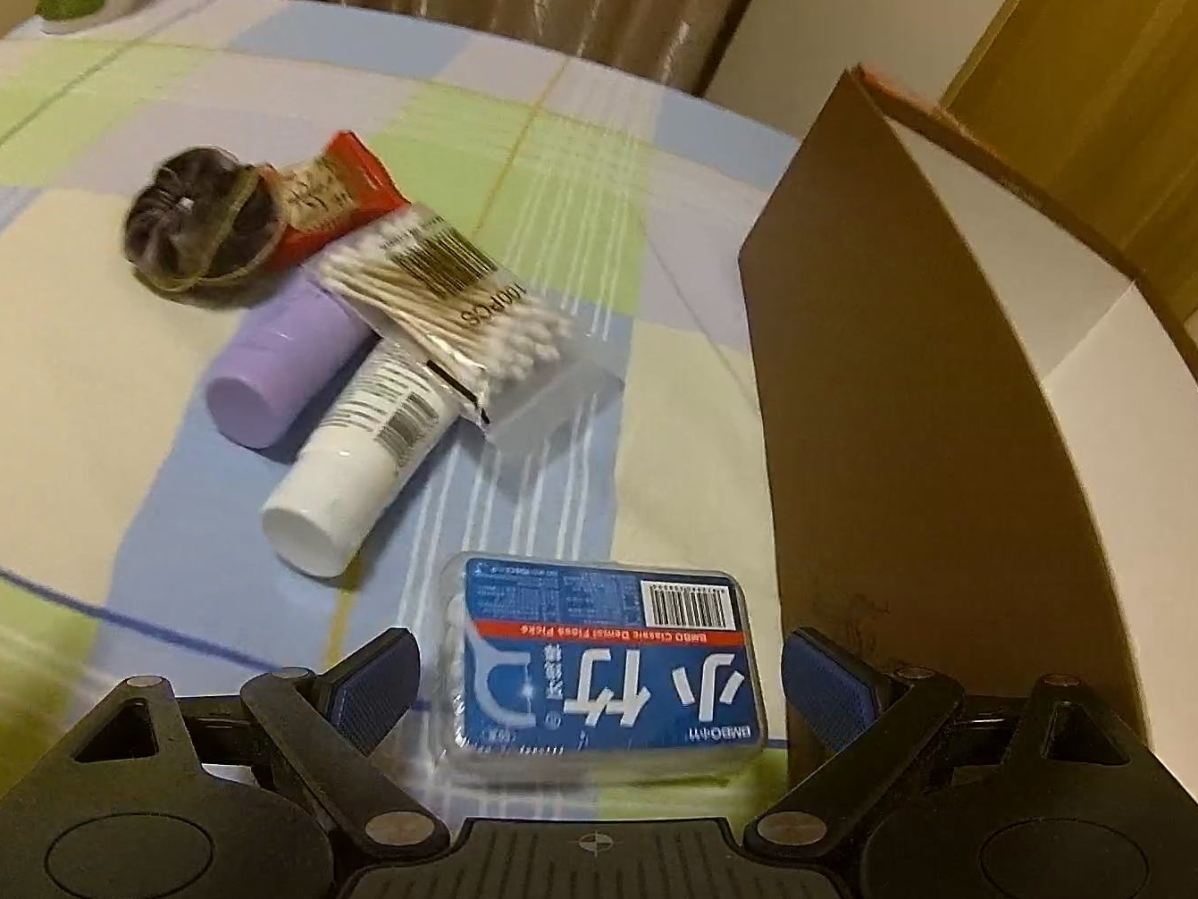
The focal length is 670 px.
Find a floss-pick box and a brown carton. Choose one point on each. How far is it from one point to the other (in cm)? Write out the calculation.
Floss-pick box: pixel (607, 663), depth ≈ 15.7 cm
Brown carton: pixel (910, 395), depth ≈ 17.2 cm
Difference across the image ≈ 10.9 cm
Depth difference = 17.2 − 15.7 = 1.5 cm
Distance = √(difference across the image² + depth difference²) = √(10.9² + 1.5²) = 11.0 cm
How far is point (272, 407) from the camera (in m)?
0.172
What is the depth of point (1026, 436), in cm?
12.5
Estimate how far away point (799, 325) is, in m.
0.251
